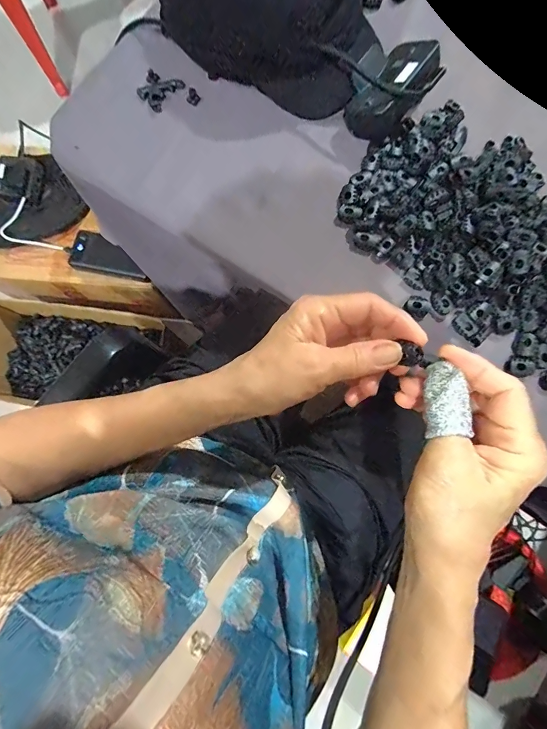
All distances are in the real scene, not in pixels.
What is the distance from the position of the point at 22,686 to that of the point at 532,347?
0.396 m

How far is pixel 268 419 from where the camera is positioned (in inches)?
17.09

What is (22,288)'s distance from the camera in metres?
0.718

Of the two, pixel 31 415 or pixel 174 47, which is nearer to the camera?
pixel 31 415

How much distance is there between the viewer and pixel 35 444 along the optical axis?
0.815 feet

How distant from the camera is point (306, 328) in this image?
8.16 inches

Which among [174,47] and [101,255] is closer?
[174,47]

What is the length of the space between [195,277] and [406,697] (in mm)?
583

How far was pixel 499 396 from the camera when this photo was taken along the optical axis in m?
0.189

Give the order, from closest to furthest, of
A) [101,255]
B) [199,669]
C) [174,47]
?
[199,669], [174,47], [101,255]

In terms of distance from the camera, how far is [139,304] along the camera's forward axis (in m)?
0.743

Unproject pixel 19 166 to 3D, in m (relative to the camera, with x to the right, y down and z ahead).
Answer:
(-0.499, -0.390, 0.687)

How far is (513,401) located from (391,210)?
219 mm

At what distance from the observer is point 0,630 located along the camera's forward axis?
0.139m

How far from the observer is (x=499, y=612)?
60.5 cm

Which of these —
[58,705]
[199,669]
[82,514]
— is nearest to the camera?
[58,705]

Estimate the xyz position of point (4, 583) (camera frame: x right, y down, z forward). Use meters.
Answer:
(-0.118, 0.096, 0.154)

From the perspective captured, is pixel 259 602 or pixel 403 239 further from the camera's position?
pixel 403 239

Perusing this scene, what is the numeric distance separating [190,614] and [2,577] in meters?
0.096

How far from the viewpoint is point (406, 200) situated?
332 mm

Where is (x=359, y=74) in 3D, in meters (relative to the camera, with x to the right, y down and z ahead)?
(0.084, -0.284, 0.342)

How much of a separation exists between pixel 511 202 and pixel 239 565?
15.15 inches

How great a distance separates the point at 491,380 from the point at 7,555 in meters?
0.263
